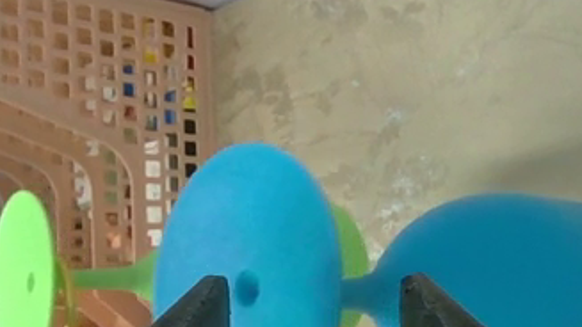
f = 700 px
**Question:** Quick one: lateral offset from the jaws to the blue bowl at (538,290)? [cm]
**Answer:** Right: 7.1 cm

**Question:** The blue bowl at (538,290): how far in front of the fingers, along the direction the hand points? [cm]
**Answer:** 3.7 cm

